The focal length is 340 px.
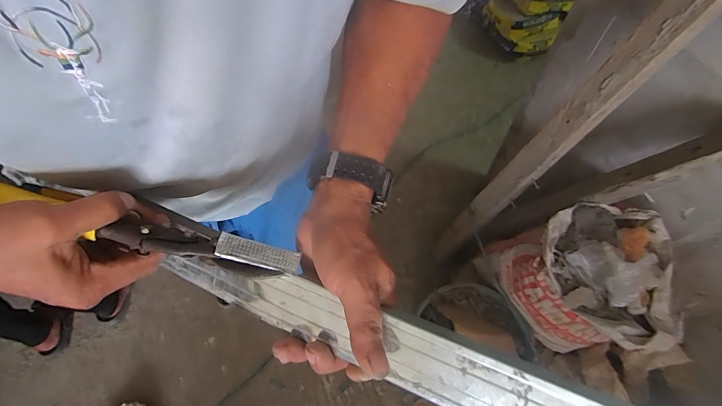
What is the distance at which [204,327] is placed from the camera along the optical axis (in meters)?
1.233

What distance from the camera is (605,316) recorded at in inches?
27.55

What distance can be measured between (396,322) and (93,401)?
1.358 m

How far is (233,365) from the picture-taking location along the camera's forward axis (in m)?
1.166

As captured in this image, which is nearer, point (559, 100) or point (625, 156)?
point (625, 156)

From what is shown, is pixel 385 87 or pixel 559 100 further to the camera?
pixel 559 100

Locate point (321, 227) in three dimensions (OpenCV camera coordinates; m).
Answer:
(-0.031, 0.019, 0.265)

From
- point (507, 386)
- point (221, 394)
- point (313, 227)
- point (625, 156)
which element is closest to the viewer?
point (507, 386)

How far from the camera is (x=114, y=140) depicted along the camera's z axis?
0.244 meters

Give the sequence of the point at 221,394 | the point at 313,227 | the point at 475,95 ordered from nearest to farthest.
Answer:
the point at 313,227 < the point at 221,394 < the point at 475,95

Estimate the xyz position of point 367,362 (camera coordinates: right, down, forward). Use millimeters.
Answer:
(4, 106, 229)

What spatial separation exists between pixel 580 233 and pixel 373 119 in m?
0.712

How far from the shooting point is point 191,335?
1225mm

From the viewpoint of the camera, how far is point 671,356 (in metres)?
0.809

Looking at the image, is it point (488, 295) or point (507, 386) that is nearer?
point (507, 386)

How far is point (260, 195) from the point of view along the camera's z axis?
1.423 feet

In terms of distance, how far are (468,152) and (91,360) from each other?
5.626 feet

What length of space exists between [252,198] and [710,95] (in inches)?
32.48

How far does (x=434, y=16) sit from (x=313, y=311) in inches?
10.29

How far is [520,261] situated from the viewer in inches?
34.11

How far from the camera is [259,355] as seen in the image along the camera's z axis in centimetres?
116.8

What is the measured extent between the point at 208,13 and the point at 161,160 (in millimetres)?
134

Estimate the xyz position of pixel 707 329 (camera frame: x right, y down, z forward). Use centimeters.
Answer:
(78.2, 28.5, 77.7)
